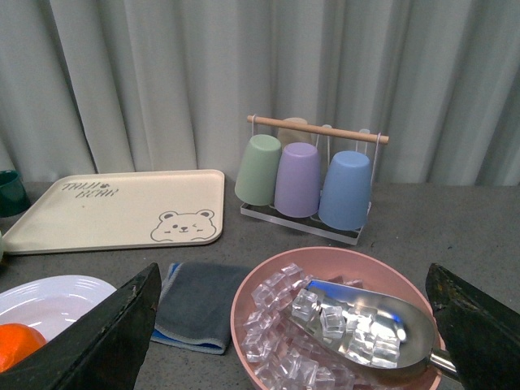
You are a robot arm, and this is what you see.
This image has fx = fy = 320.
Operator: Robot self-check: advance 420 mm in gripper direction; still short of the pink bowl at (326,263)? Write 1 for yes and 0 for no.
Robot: 0
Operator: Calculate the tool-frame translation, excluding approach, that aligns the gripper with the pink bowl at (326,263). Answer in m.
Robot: 0.07 right, then 0.20 down
